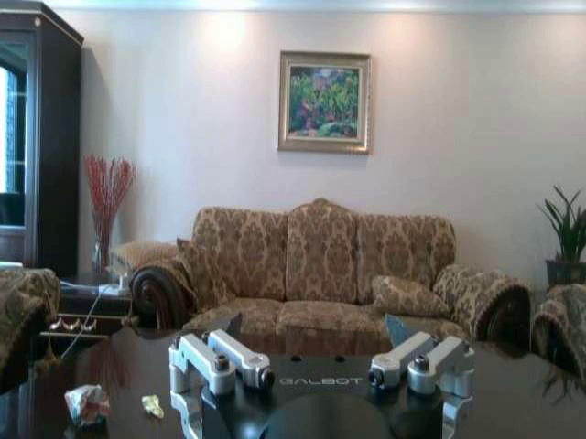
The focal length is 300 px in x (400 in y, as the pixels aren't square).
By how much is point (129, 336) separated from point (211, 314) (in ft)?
1.906

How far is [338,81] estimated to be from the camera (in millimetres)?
2569

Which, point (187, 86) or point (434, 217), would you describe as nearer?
point (434, 217)

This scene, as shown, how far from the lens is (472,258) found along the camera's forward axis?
8.192 feet

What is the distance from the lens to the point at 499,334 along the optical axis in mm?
1614

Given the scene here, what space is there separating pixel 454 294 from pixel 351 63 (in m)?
1.628

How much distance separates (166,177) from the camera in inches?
103.81

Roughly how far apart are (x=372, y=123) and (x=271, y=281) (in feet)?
4.357

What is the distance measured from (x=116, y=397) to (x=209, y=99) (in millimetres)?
2240

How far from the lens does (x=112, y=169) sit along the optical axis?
8.519ft

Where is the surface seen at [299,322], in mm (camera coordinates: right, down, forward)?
(25, 404, 1645)

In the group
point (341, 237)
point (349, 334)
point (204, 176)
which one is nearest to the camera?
point (349, 334)

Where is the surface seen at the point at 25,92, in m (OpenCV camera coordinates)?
(-2.104, -0.773, 2.307)

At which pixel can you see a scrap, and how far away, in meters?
(87, 402), 0.638 meters

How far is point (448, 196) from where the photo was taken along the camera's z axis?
252.5 centimetres

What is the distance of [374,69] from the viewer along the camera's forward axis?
8.432 feet

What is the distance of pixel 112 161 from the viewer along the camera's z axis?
2.620 metres

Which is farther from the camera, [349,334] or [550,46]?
[550,46]
